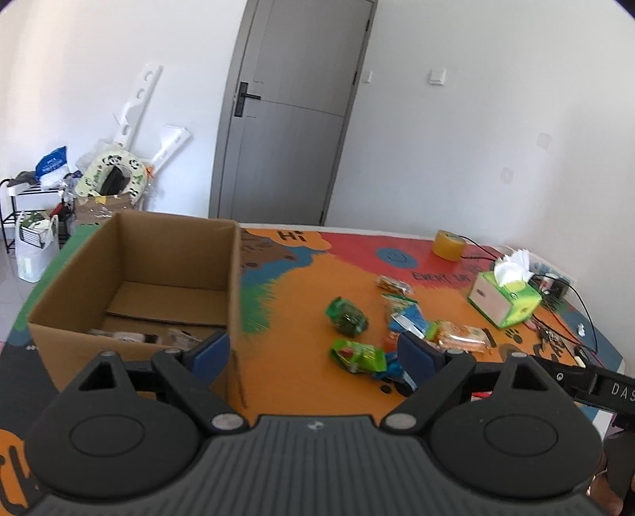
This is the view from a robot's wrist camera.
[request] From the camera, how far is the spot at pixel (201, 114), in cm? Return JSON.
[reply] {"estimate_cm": 152.6}
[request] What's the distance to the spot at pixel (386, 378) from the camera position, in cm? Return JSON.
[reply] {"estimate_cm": 28.9}
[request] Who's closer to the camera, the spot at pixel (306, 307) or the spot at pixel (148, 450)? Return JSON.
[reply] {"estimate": "spot at pixel (148, 450)"}
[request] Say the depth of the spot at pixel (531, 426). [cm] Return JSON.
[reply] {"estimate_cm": 4.7}
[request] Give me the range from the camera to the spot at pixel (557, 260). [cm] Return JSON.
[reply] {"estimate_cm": 67.9}
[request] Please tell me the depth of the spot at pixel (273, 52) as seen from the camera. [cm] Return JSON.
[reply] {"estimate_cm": 147.2}
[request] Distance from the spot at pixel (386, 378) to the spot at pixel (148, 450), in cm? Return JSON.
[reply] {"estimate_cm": 28.0}
